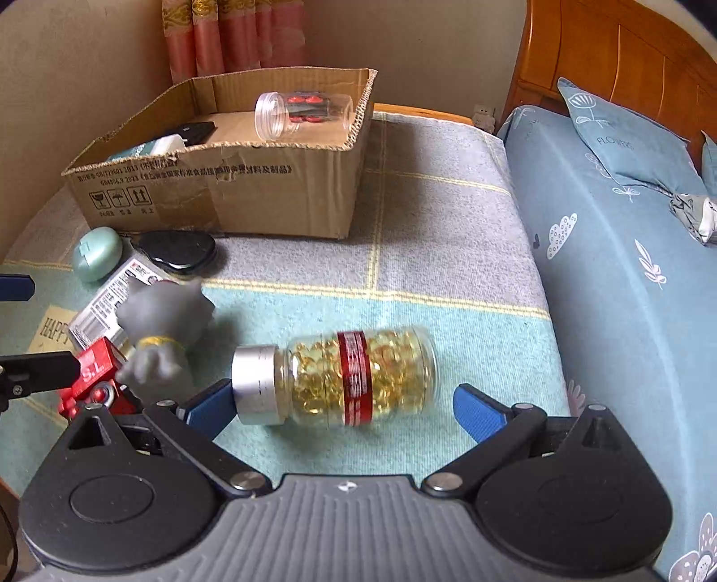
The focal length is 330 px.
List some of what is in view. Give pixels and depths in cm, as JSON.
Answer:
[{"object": "capsule bottle", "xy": [345, 376], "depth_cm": 14.3}, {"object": "cardboard box", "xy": [214, 188], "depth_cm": 20.8}, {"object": "patterned mat", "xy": [426, 215], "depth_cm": 27.0}]

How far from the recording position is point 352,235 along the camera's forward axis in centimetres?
25.1

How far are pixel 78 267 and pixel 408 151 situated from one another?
0.348 metres

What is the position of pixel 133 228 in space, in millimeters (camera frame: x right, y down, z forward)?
(-187, -69, 244)

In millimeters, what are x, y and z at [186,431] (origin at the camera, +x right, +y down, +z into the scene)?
(-40, 31, 73)

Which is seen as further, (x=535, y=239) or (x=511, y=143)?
(x=511, y=143)

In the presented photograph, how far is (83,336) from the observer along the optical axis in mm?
181

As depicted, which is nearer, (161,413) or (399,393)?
(161,413)

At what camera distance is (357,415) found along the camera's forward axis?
0.146m

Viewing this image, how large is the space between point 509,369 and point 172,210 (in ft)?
0.869

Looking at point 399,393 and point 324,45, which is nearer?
point 399,393

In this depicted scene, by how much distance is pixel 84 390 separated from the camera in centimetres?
13.8

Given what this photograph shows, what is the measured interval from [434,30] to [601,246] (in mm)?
939

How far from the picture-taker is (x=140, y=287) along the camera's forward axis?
0.546 ft

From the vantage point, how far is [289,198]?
0.694ft

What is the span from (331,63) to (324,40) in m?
0.099

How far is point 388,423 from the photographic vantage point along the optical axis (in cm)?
17.0

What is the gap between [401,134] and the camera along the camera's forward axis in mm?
364
